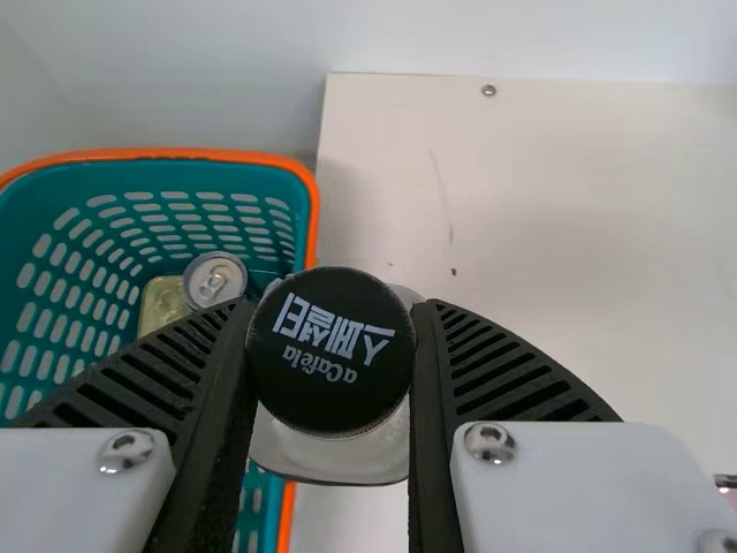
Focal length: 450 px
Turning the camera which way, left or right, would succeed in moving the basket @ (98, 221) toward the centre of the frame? left
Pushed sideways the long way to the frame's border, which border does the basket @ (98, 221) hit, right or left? right
